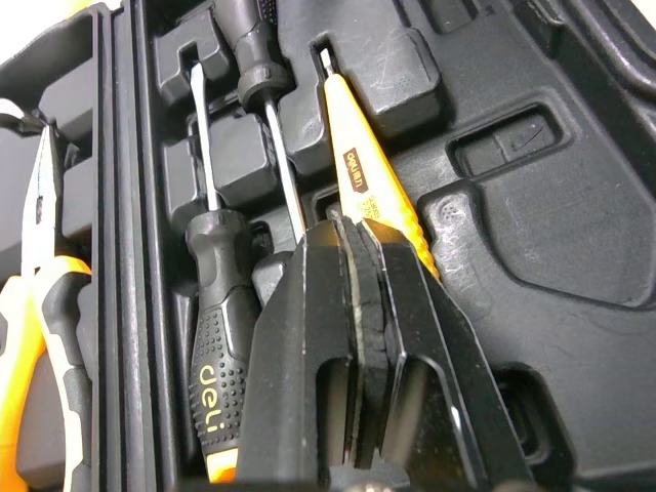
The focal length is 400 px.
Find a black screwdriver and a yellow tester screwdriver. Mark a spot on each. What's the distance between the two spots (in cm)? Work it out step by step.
Black screwdriver: at (219, 233), depth ≈ 11.9 cm
Yellow tester screwdriver: at (372, 194), depth ≈ 10.4 cm
Gap across the image ≈ 4.4 cm
Depth gap = 11.9 - 10.4 = 1.5 cm
Total distance = √(gap across the image² + depth gap²) = √(4.4² + 1.5²) = 4.6 cm
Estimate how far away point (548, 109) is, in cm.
10.8
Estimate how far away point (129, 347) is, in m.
0.117
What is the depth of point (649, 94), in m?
0.087
